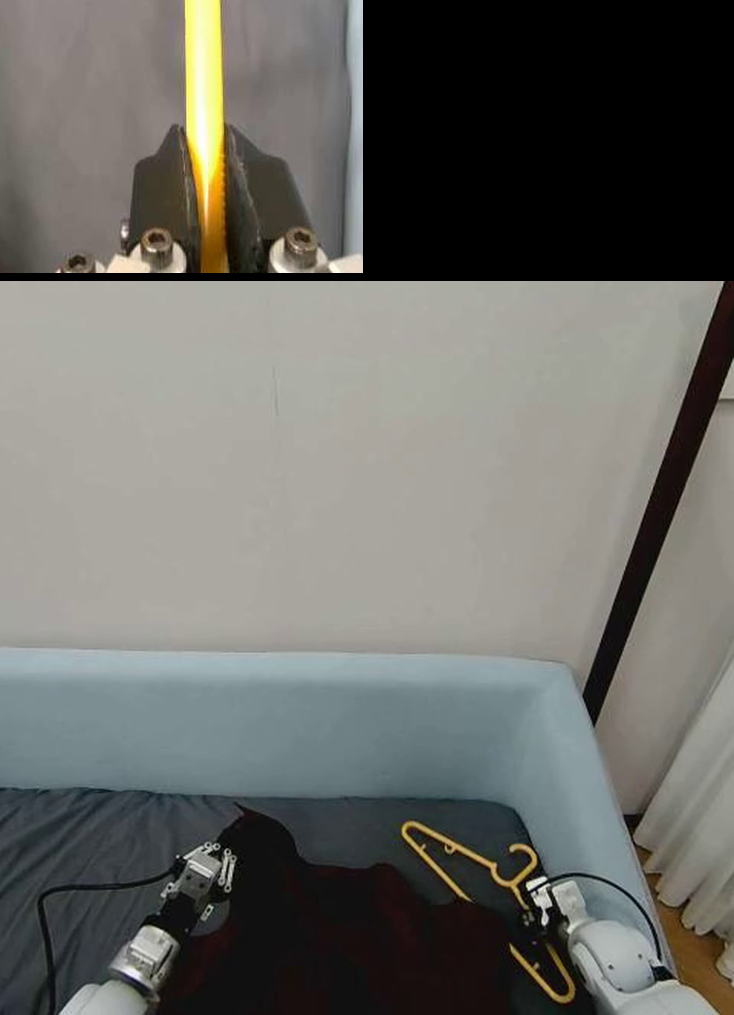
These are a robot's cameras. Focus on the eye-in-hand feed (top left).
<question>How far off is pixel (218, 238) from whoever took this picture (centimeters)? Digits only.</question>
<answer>12.2</answer>
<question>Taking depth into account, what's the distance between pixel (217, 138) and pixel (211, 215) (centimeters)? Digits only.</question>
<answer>1.9</answer>
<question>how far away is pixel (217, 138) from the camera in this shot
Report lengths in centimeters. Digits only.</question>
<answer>12.8</answer>
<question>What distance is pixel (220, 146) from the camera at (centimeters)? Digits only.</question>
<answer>12.8</answer>
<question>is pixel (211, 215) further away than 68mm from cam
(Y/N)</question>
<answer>Y.</answer>
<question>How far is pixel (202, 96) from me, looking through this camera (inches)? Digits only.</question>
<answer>5.1</answer>
